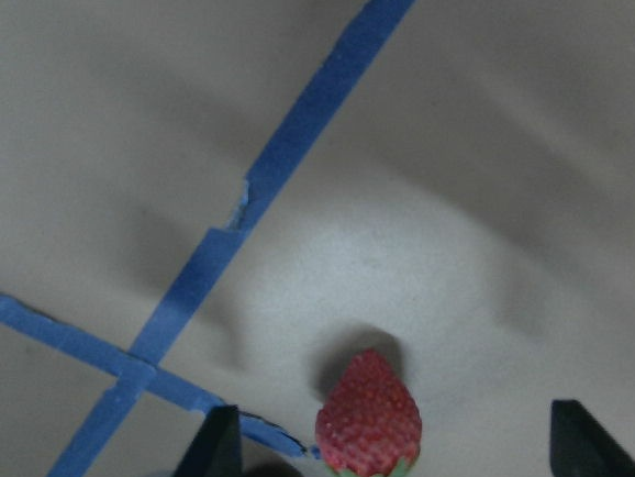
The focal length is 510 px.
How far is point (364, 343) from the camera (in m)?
0.158
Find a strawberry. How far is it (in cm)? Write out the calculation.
Location: (367, 425)
Edge pixels: (329, 396), (418, 453)
Apparent span = √((418 − 329)² + (453 − 396)²) = 106 px
Actual span ≈ 3.0 cm
Depth = focal length × actual span ÷ apparent span = 510 × 3.0 ÷ 106 = 14.4 cm
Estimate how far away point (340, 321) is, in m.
0.154
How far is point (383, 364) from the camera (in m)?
0.153
